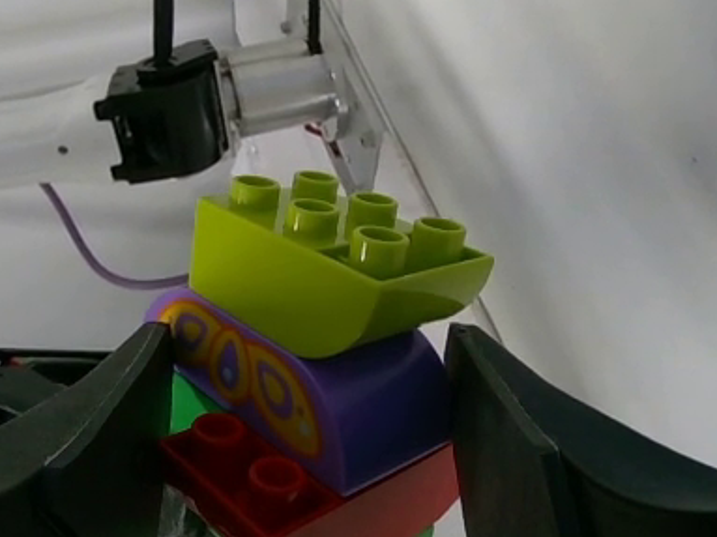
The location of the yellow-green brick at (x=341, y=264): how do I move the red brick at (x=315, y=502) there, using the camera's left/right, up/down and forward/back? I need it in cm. right by 0.4, up by 3.8, forward by 0.2
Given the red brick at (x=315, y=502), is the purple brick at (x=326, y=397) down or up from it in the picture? up
